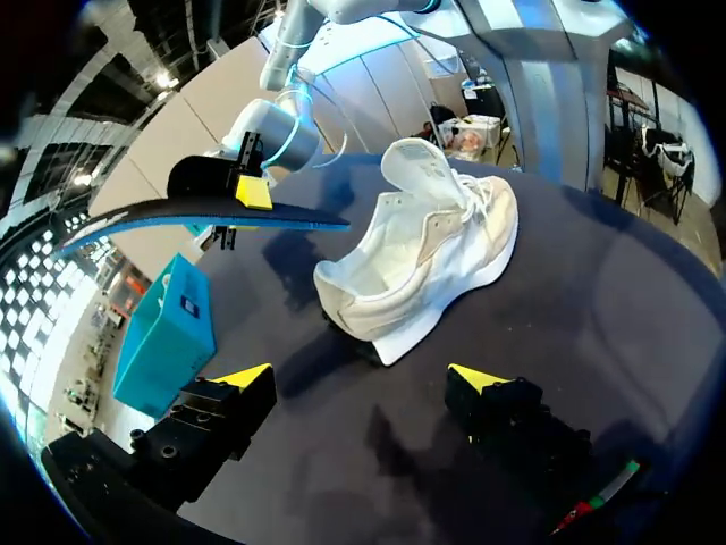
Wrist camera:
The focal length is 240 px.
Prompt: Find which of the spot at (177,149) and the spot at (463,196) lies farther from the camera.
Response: The spot at (177,149)

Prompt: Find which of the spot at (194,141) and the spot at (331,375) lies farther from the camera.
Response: The spot at (194,141)

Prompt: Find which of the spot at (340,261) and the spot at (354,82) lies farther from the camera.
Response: The spot at (354,82)

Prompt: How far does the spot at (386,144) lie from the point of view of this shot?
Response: Approx. 2.29 m

